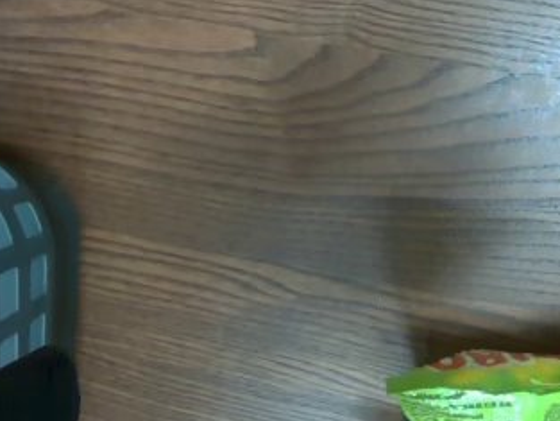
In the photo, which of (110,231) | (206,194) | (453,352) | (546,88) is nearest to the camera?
(546,88)

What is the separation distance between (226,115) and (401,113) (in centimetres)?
9.4

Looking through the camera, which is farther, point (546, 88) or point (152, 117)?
point (152, 117)

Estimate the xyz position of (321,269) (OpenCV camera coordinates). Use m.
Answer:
(0.023, 0.032, 0.320)

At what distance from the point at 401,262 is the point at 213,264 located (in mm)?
105

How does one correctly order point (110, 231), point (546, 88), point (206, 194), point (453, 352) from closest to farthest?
point (546, 88)
point (453, 352)
point (206, 194)
point (110, 231)

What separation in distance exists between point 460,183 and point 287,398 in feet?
0.52

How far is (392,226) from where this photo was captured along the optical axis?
30.4 centimetres

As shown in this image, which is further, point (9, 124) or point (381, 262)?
point (9, 124)

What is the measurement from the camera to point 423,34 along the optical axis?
0.28 meters

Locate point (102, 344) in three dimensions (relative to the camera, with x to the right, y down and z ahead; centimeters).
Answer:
(-10.2, 7.8, 36.8)

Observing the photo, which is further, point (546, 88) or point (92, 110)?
point (92, 110)

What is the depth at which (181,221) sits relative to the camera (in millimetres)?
337

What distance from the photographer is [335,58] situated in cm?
29.5

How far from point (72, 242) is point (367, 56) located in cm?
20.1

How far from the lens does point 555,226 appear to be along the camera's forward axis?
28.0 centimetres

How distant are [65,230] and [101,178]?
39 mm

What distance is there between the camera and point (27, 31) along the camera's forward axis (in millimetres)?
341

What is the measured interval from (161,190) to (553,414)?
23.1cm

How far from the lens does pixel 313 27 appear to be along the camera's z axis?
295 mm

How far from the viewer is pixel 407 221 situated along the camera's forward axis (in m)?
0.30

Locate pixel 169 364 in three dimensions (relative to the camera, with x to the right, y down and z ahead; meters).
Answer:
(-0.062, 0.089, 0.358)

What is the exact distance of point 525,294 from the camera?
0.955 ft
